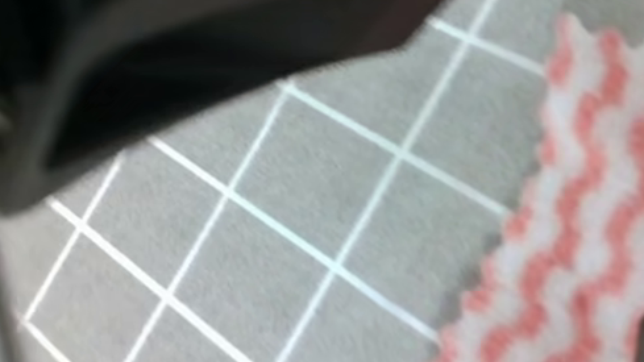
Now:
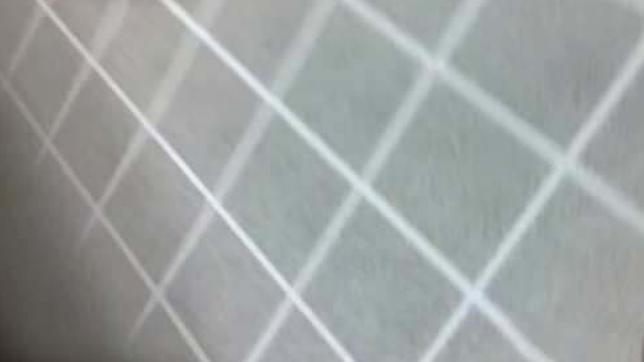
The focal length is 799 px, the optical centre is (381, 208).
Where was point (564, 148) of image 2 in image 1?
[334, 253]
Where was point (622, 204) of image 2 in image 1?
[380, 296]
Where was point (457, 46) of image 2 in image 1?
[245, 173]
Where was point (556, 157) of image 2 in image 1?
[329, 261]
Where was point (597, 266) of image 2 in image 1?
[365, 348]
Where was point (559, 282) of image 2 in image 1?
out of view
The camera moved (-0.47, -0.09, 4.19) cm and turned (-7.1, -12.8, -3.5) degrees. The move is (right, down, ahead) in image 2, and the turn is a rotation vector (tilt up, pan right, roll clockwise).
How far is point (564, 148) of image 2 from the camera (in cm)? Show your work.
In image 1: (334, 253)
Lens distortion: small
Corrected for the turn = (334, 253) rotated by (7.1, 12.8, 3.5) degrees = (514, 156)
Parallax in x = 514 - 564 = -50 px
Pixels from centre = 514 - 381 = 133 px
Depth = (focal length · move right - pixels from centre · move ahead) / parallax = (799 · (-0.47) - 133 · 4.19) / (-50) = (-375.53 - 557.27) / (-50) = -932.8 / (-50) = 18.7 cm
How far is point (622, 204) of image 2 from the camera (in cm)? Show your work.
In image 1: (380, 296)
Lens distortion: small
Corrected for the turn = (380, 296) rotated by (7.1, 12.8, 3.5) degrees = (559, 203)
Parallax in x = 559 - 622 = -63 px
Pixels from centre = 559 - 381 = 178 px
Depth = (focal length · move right - pixels from centre · move ahead) / parallax = (799 · (-0.47) - 178 · 4.19) / (-63) = (-375.53 - 745.82) / (-63) = -1121.35 / (-63) = 17.8 cm
